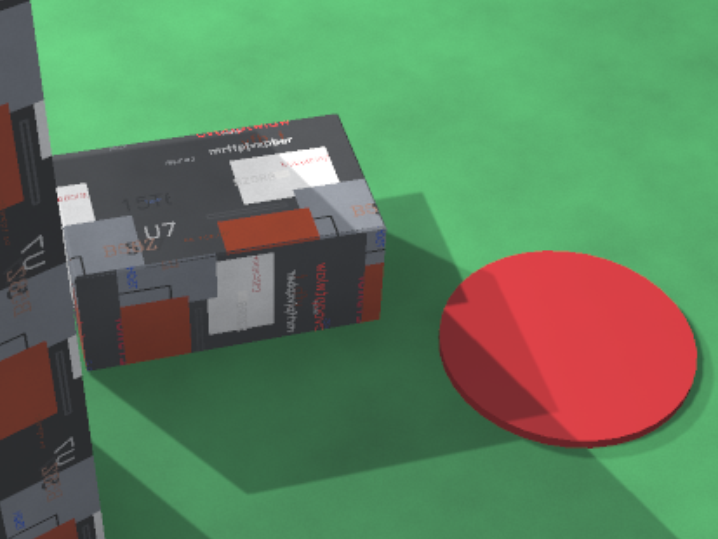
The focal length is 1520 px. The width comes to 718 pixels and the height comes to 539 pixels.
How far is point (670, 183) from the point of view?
613 millimetres

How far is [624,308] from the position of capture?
556 mm

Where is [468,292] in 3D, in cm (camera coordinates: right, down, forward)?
(4.0, 0.9, 55.8)

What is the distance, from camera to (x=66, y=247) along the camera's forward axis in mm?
511

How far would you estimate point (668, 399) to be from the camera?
52.6 cm

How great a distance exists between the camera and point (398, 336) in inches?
21.54

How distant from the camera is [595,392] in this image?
1.729 feet

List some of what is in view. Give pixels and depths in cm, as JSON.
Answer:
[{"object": "coaster", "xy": [567, 348], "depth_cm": 54.1}]

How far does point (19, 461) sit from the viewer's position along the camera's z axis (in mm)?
407

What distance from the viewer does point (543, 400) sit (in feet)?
1.716

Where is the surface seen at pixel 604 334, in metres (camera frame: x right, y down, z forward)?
(0.088, 0.023, 0.546)
